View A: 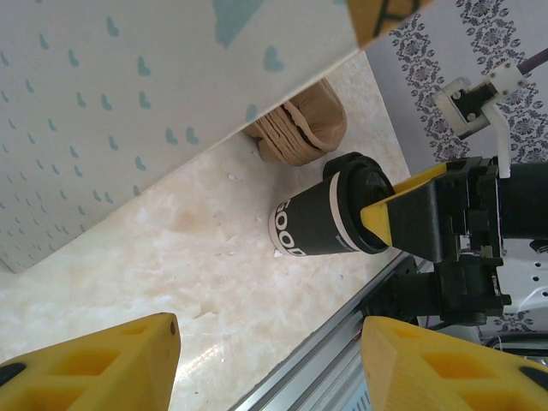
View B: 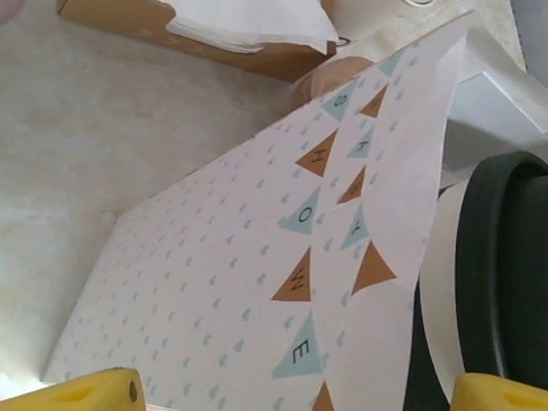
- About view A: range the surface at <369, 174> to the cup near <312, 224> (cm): 7
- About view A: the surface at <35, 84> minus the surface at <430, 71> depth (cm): -62
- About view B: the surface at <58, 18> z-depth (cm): 36
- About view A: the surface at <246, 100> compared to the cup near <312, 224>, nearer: surface at <246, 100>
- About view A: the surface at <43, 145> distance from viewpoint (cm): 10
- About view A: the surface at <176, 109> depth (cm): 6
